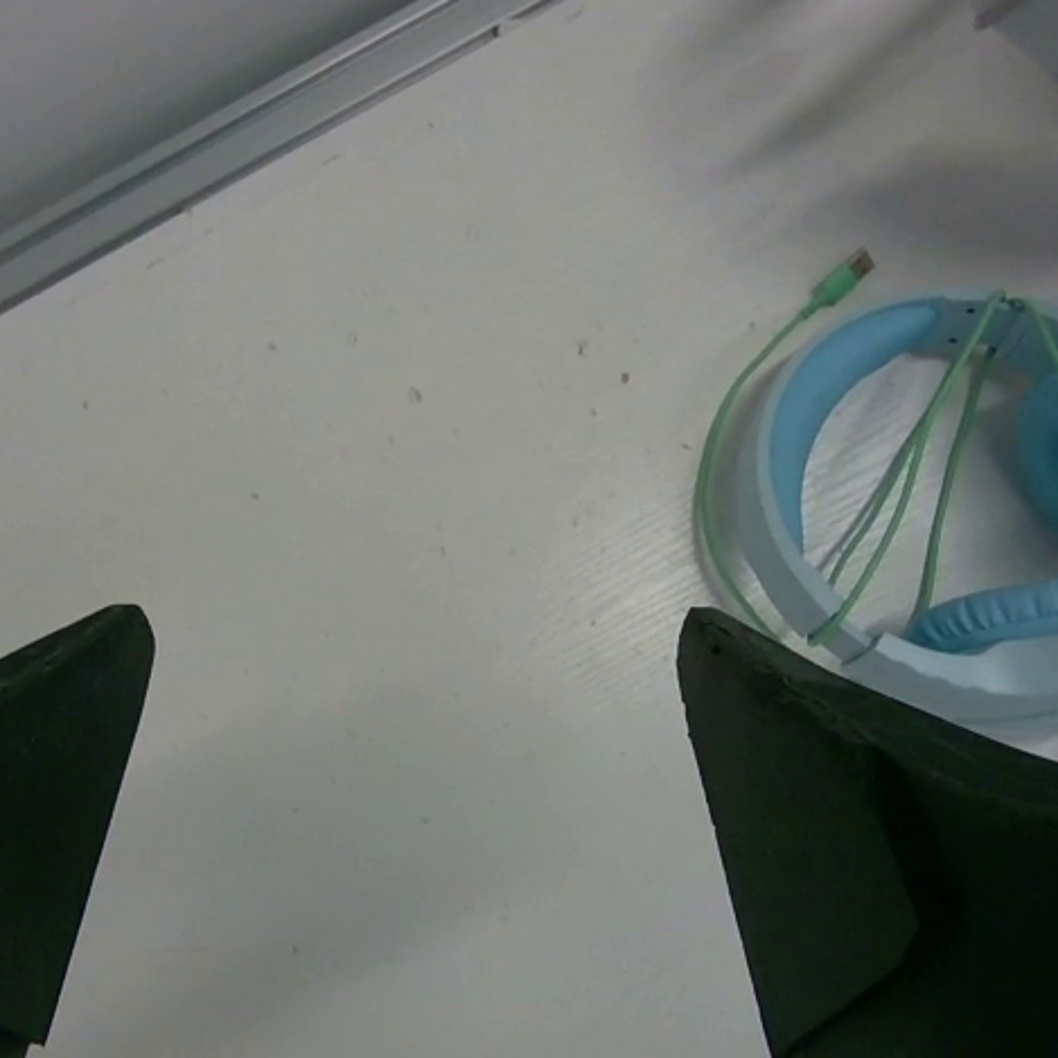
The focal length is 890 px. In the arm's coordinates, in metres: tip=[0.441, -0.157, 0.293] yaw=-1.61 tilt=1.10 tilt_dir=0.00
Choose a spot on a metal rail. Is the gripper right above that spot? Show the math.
Metal rail: pixel (122, 201)
Spot straight below the gripper: (485, 684)
Error right in the picture ≈ -0.203 m
Error up in the picture ≈ 0.274 m
Picture right, in the arm's axes = (cos(yaw), sin(yaw)) = (cos(-1.61), sin(-1.61)) = (-0.039, -0.999)
Picture up, in the arm's axes = (-sin(yaw), cos(yaw)) = (0.999, -0.039)
Move = error right * picture right + error up * picture up = -0.203 * (-0.039, -0.999) + 0.274 * (0.999, -0.039) = (0.282, 0.192) m
Goal = tip + move = (0.441, -0.157) + (0.282, 0.192) = (0.723, 0.035) m
Distance to move = sqrt(0.282^2 + 0.192^2) = 0.341 m
Lined up (within 0.02 m)? 0.341 >= 0.02, so no
